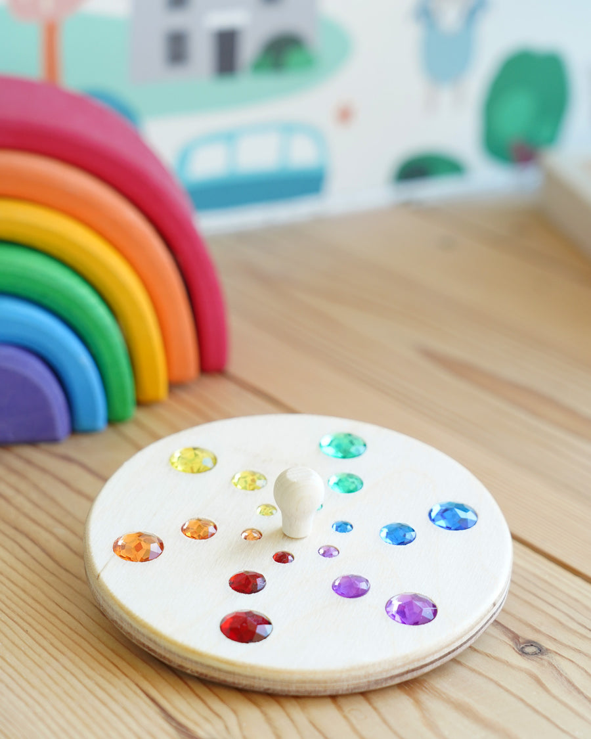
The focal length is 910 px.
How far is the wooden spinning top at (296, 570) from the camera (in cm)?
43.4
